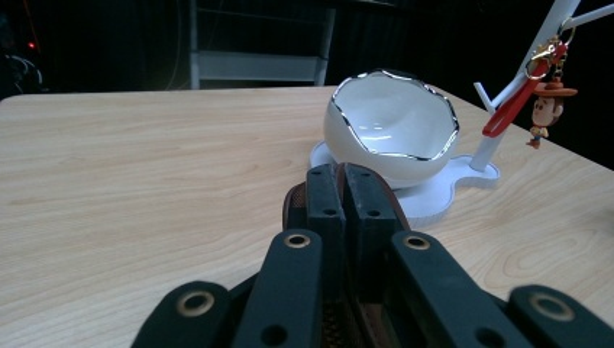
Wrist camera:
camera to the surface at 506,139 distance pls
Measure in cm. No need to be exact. 55 cm
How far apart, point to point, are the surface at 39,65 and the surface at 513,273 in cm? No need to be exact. 199 cm
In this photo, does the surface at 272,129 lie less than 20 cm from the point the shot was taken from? no
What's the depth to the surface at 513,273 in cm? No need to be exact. 28 cm
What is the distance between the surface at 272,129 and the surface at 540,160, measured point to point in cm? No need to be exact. 43 cm
